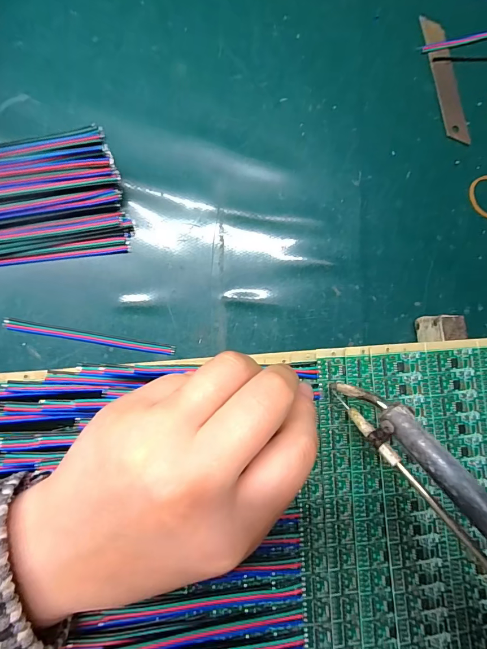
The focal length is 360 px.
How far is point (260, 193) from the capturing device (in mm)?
243

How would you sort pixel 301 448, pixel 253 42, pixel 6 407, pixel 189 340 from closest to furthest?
pixel 301 448, pixel 6 407, pixel 189 340, pixel 253 42

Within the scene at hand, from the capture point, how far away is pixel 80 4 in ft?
0.772

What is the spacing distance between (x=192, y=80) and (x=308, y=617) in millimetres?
325

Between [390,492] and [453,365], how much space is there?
76mm

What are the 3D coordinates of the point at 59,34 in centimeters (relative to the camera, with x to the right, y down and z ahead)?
(-11.9, -18.7, 23.3)

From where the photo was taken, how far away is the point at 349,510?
188mm

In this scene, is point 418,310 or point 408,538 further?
point 418,310

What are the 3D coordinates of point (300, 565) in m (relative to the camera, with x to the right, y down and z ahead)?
(0.029, 0.124, 0.186)

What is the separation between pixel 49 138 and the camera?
8.81 inches

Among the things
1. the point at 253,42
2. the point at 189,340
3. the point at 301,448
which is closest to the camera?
the point at 301,448

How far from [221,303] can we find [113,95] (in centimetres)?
15.2

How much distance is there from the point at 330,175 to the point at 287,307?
0.325 ft

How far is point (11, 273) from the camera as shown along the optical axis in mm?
215

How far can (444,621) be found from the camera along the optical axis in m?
0.184

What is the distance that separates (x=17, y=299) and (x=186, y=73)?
0.184 metres

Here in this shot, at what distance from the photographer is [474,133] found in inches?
10.66

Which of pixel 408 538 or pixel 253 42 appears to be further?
pixel 253 42

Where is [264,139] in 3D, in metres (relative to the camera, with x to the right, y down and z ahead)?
(0.015, -0.127, 0.247)

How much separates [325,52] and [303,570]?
0.331 meters

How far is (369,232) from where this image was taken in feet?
0.830

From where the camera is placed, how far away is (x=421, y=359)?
196 millimetres

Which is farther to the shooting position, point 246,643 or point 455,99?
point 455,99
